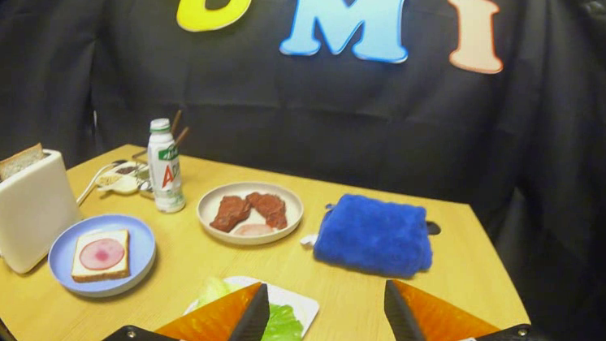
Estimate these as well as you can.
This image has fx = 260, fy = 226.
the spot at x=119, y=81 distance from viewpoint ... 71.8 cm
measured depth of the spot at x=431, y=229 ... 48.5 cm
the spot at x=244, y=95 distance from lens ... 69.1 cm
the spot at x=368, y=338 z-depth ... 24.0 cm
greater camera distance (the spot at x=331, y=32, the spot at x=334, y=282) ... the spot at x=331, y=32
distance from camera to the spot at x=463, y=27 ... 51.2 cm
